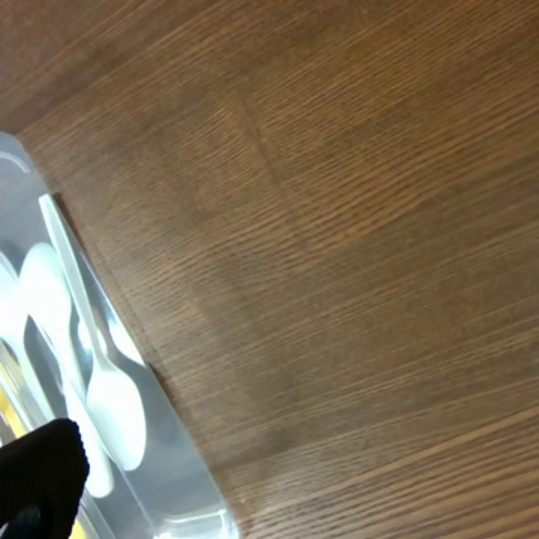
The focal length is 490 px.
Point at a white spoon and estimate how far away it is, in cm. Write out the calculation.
Location: (42, 289)
Endpoints: (30, 251), (106, 494)
Apparent size = √((106 − 30)² + (494 − 251)²) = 255 px
Actual size ≈ 15.8 cm
Distance from the camera = focal length × actual size / apparent size = 490 × 15.8 / 255 = 30.4 cm
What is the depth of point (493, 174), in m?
0.239
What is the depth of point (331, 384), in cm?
26.9
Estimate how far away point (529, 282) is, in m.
0.243
